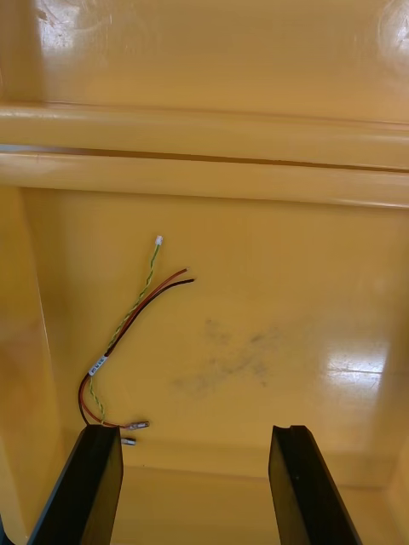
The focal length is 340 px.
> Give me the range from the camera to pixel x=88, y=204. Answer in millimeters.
216 mm
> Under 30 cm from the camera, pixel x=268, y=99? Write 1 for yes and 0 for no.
1
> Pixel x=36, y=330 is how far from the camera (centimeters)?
24.8 cm
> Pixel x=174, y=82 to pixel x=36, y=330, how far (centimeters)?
19.4 cm
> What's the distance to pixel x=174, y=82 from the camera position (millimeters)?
186 mm
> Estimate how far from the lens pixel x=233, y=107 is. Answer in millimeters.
190 mm
